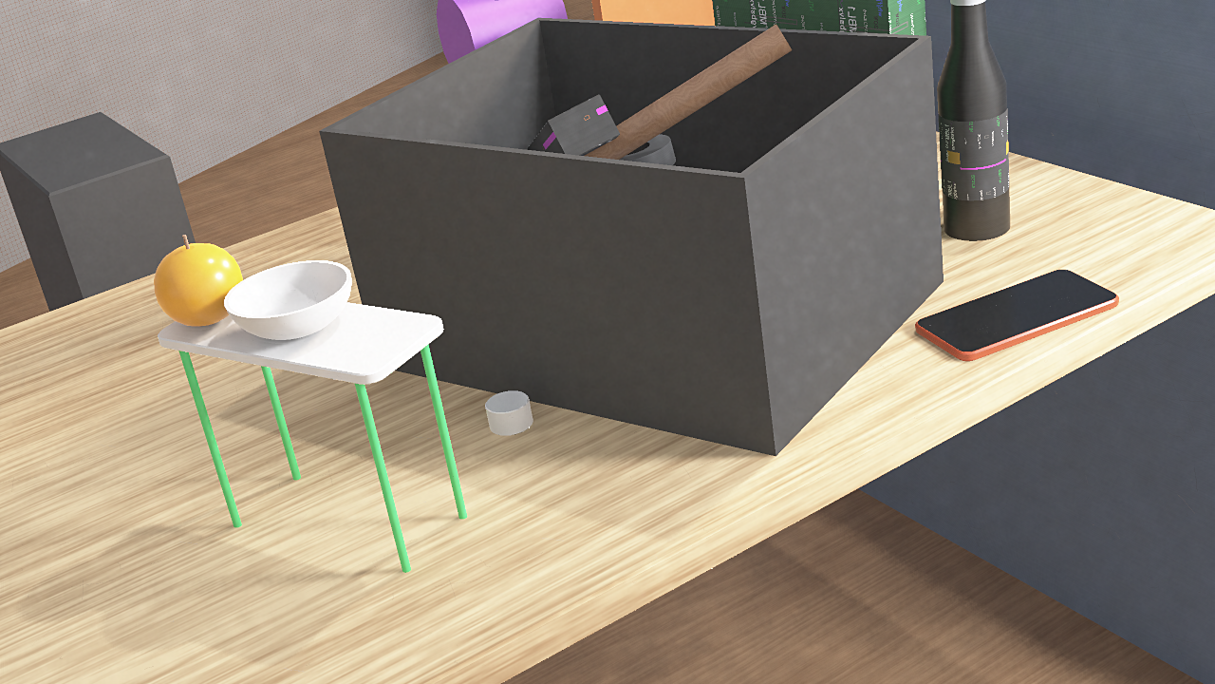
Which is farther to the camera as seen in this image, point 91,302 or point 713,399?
point 91,302

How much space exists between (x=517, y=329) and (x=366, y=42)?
10.644ft

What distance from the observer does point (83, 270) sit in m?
2.408

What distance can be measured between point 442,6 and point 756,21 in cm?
32.1

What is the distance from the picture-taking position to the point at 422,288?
4.133 feet

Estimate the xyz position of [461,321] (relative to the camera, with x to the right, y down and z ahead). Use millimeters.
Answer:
(-119, -17, 1251)

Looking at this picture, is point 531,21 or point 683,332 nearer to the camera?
point 683,332

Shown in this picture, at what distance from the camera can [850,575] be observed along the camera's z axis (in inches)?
80.19

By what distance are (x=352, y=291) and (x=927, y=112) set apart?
1.918ft

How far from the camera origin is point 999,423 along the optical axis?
1.893m

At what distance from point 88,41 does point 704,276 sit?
2.876 m

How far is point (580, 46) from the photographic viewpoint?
142.8 cm

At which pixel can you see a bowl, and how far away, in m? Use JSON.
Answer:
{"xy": [289, 296], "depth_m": 1.076}

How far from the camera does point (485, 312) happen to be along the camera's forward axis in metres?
1.229

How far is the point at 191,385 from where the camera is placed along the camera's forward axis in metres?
1.086

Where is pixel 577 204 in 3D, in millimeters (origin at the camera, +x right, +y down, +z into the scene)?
(-22, -100, 1117)

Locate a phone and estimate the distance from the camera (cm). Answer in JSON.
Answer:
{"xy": [1016, 314], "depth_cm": 123.9}

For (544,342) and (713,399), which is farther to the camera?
(544,342)

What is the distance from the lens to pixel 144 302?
154.7 cm
